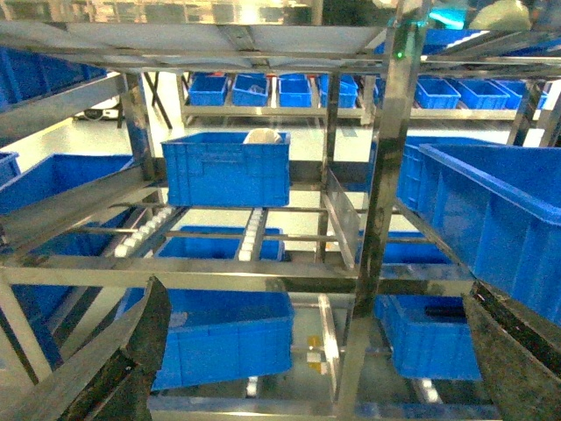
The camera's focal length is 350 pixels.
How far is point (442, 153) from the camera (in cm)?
73.3
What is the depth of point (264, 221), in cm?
87.0
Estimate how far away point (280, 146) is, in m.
0.85
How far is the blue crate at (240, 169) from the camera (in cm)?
84.3
